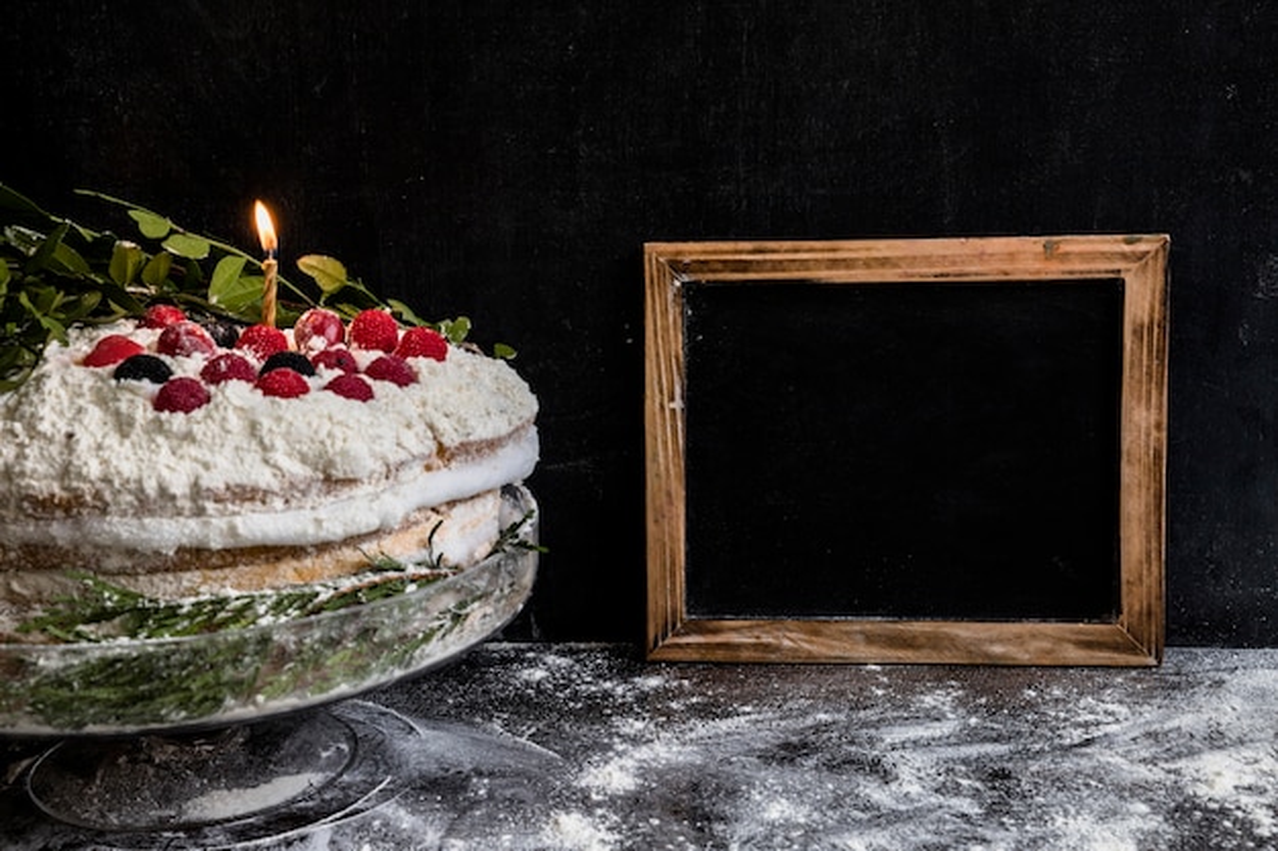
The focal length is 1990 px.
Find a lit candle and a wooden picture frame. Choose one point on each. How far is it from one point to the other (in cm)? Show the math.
Lit candle: pixel (268, 262), depth: about 81.2 cm
Wooden picture frame: pixel (911, 631), depth: about 94.3 cm
Offset in the image plane: about 32.4 cm
Depth offset = 94.3 - 81.2 = 13.1 cm
Total distance = sqrt(offset in the image plane^2 + depth offset^2) = sqrt(32.4^2 + 13.1^2) = 34.9 cm
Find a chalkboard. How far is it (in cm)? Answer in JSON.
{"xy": [907, 449], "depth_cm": 94.8}
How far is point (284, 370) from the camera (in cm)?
74.9
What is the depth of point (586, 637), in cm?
98.0
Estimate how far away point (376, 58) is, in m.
0.944
